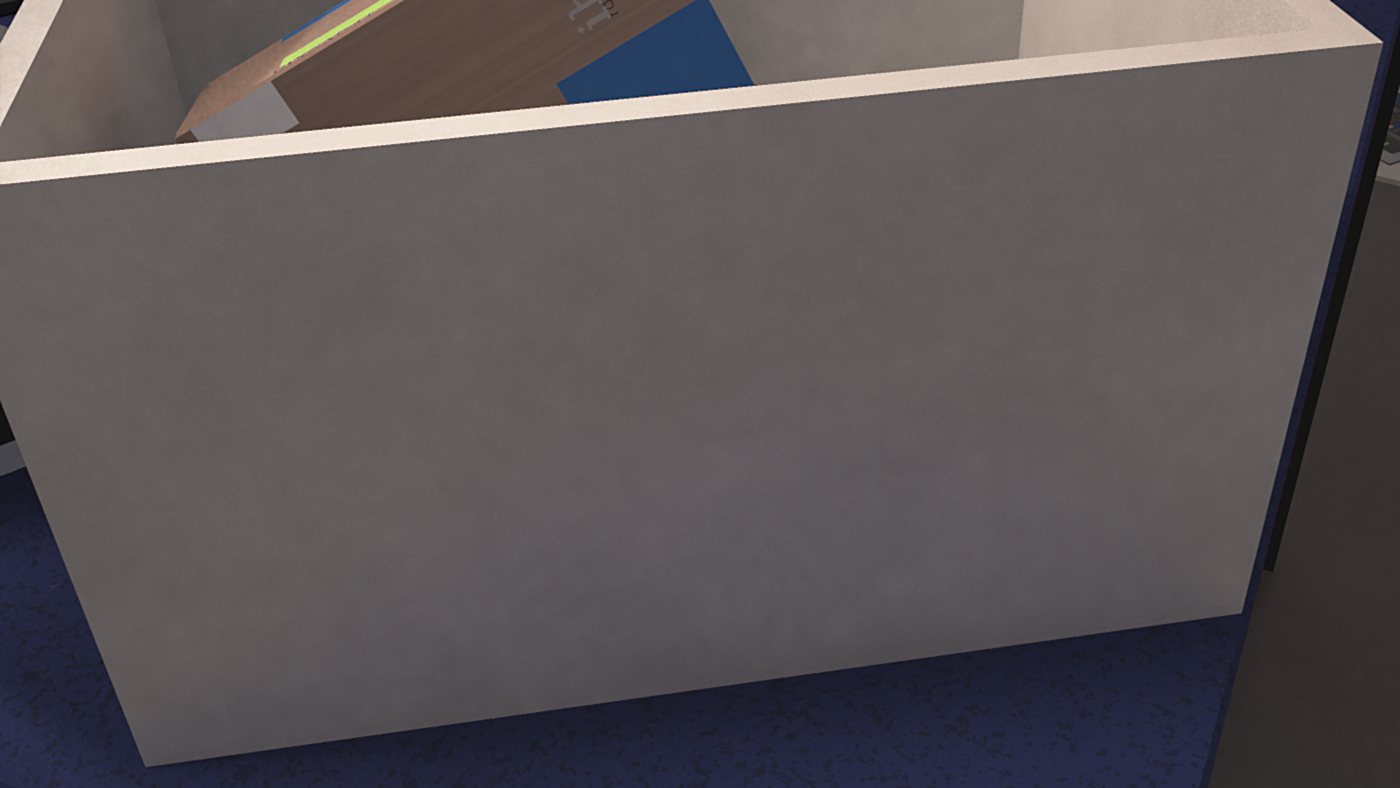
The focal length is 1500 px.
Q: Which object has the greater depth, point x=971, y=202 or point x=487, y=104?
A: Of the two, point x=971, y=202 and point x=487, y=104, the farther is point x=487, y=104.
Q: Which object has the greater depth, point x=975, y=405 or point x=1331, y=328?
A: Of the two, point x=975, y=405 and point x=1331, y=328, the farther is point x=1331, y=328.
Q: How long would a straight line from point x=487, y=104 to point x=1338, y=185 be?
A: Point x=487, y=104 and point x=1338, y=185 sit about 8.0in from each other.
